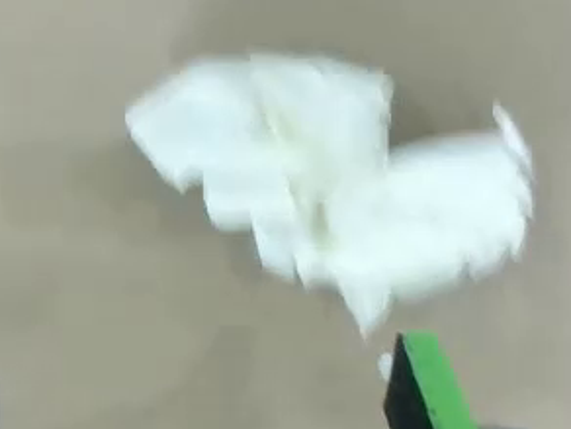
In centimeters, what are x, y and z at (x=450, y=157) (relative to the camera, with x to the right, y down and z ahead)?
(4.2, -1.4, 17.8)

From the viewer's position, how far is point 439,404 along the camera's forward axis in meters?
0.12

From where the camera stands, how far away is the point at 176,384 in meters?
0.24

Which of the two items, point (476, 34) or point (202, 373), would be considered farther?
point (202, 373)

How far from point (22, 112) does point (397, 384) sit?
133mm

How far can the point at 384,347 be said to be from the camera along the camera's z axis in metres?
0.23

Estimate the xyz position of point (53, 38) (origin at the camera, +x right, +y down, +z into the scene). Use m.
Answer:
(-0.065, -0.049, 0.189)

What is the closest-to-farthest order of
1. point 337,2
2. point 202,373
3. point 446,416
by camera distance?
point 446,416, point 337,2, point 202,373

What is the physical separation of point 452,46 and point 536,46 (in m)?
0.02

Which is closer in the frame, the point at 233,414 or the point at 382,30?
the point at 382,30

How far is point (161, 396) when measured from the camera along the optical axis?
0.781 feet

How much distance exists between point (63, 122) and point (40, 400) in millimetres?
107

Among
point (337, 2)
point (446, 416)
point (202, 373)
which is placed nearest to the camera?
point (446, 416)

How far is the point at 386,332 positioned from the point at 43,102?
12.6 cm

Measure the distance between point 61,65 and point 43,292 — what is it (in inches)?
3.01

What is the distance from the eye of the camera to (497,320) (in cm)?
22.0

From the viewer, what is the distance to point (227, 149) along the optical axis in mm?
167

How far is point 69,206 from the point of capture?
8.27 inches

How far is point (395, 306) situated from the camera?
0.22 metres

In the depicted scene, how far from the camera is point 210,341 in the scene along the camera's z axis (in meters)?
0.23

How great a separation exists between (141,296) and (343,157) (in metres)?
0.09

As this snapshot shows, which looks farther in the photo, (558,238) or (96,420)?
(96,420)

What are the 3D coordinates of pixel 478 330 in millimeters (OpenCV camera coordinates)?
(62, 37, 222)
